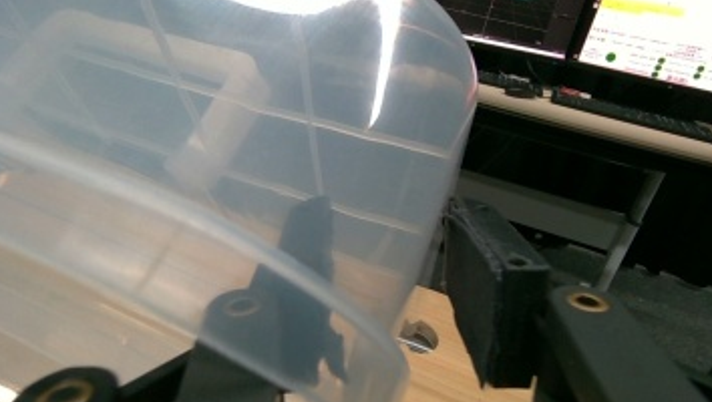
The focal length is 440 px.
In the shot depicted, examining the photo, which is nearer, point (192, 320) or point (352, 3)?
point (192, 320)

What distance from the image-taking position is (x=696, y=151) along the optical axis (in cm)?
104.7

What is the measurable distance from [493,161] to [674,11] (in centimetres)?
83.2

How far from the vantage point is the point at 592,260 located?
78.49 inches

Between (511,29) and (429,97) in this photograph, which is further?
(511,29)

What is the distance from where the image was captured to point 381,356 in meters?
0.07

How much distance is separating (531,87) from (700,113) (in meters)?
0.59

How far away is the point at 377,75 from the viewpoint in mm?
170

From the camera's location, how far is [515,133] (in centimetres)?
112.8

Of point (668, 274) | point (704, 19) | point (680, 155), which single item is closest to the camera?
point (680, 155)

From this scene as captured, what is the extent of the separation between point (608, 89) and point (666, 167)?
1.776 ft

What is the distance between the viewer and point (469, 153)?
1946mm

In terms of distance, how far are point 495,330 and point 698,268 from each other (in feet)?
7.89

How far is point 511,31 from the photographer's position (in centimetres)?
146.3

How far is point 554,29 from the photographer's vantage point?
55.99 inches

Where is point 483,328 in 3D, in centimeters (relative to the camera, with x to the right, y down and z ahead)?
(2.3, 2.4, 8.1)

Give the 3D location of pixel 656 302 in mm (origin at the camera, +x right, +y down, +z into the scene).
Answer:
(1254, 424, 1819)

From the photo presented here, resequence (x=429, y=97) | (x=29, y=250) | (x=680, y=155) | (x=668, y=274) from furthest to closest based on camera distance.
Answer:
(x=668, y=274) > (x=680, y=155) > (x=429, y=97) > (x=29, y=250)

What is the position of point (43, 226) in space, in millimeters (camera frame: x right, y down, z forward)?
(-45, 4, 62)

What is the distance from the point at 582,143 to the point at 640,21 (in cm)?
55.7

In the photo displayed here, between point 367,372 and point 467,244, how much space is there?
0.03m

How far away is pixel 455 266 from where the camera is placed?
0.09 meters

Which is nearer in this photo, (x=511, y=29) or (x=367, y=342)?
(x=367, y=342)
